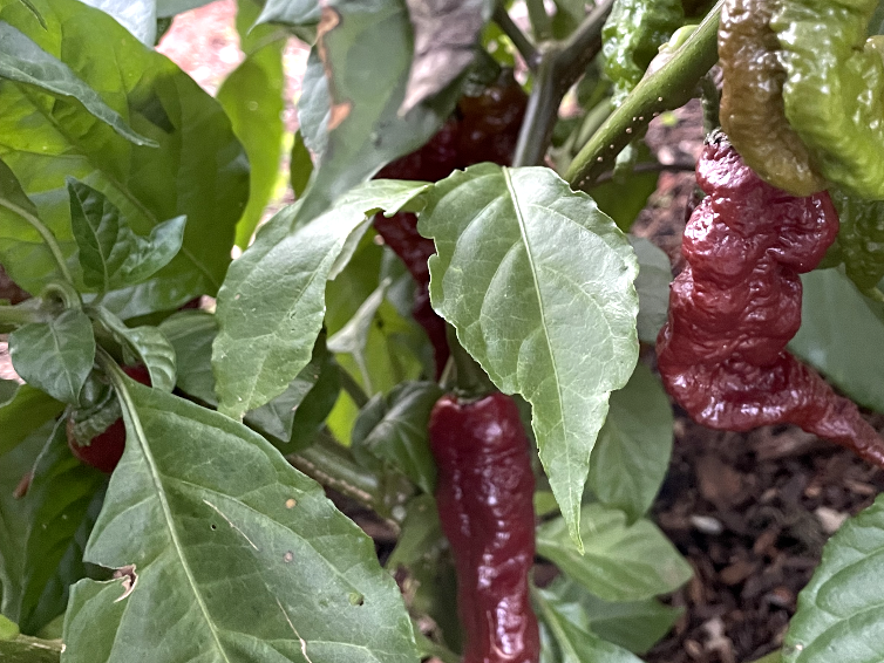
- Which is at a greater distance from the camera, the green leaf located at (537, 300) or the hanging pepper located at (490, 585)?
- The hanging pepper.
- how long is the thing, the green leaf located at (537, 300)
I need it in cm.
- 8.5 centimetres.
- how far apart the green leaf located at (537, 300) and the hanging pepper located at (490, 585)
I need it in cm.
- 15.7 centimetres.
